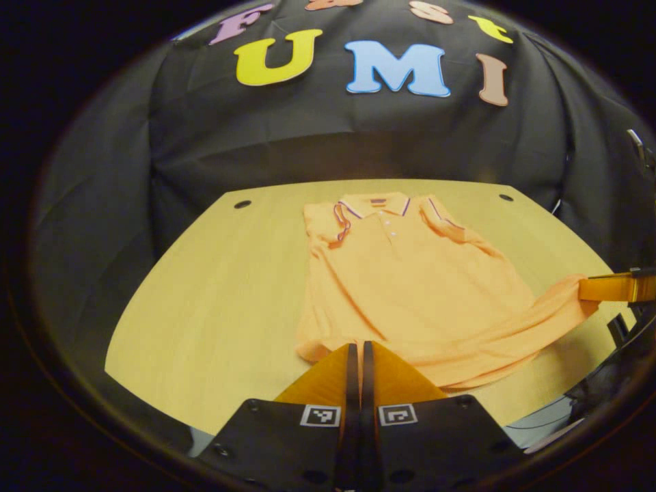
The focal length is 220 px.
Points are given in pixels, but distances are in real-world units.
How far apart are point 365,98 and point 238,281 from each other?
701 millimetres

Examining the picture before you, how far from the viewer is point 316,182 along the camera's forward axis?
0.776m

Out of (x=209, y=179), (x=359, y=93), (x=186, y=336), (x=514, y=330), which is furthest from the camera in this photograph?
(x=209, y=179)

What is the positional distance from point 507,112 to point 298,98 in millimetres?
729

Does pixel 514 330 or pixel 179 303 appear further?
pixel 179 303

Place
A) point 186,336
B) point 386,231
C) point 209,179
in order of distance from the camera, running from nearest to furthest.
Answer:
point 186,336 < point 386,231 < point 209,179

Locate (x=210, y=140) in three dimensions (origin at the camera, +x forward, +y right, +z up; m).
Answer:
(0.693, -0.493, 0.478)

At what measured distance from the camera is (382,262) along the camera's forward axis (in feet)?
1.169

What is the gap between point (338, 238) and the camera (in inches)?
16.34

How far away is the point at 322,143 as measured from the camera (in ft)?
2.217

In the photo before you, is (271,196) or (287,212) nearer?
(287,212)

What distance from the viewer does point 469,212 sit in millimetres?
480

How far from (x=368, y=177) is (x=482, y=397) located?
0.773 m

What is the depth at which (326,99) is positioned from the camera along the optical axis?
22.57 inches

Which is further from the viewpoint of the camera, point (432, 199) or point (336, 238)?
point (432, 199)

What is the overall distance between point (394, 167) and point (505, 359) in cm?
72.8

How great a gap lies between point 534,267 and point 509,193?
504 mm

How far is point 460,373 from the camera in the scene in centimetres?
15.2

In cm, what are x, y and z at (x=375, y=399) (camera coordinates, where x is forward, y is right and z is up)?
(7.3, 1.8, -7.7)

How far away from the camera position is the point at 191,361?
222mm

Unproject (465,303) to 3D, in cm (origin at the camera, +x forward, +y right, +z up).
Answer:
(25.6, 19.3, -9.4)

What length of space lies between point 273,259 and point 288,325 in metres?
0.167

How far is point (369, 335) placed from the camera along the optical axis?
0.242 m
